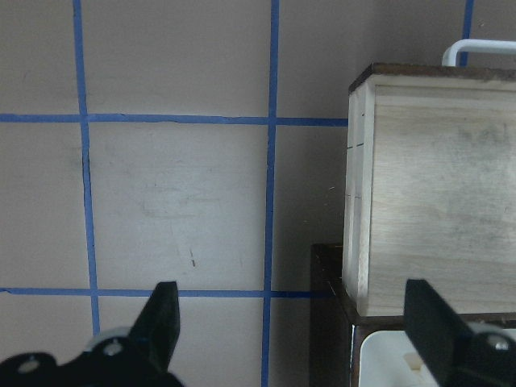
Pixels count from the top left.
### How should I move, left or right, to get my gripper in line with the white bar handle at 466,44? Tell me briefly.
From what I can see, right.

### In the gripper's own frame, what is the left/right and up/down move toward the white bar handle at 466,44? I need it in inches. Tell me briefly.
You'd move 6.6 in to the right and 5.2 in up.

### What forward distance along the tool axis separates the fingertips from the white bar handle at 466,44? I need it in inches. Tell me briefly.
8.7 in or so.

